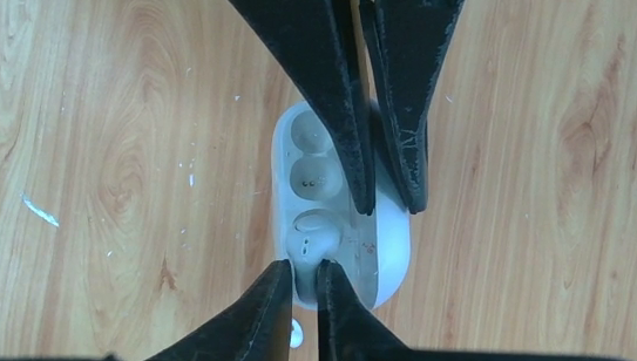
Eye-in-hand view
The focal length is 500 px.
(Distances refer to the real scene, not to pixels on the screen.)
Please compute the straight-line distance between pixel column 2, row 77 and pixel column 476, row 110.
0.360 meters
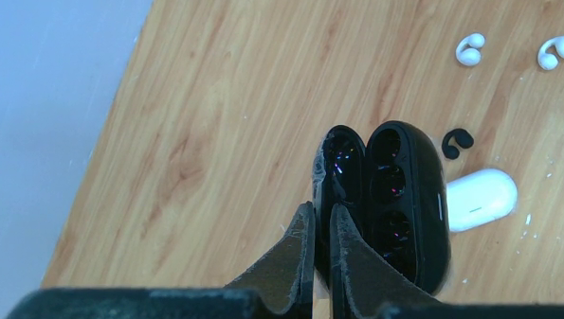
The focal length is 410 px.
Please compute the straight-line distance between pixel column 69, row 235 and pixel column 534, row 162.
0.541 meters
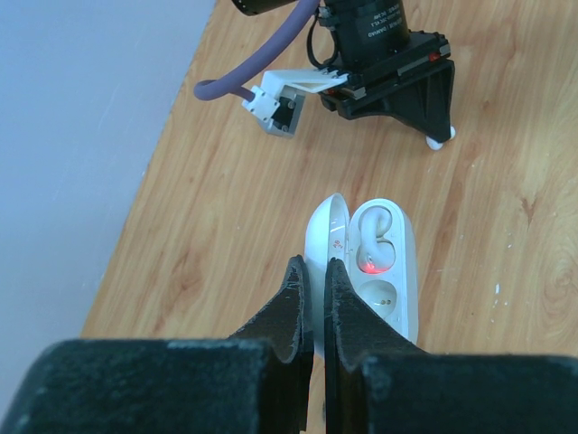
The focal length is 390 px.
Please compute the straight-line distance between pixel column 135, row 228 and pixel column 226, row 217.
0.160 meters
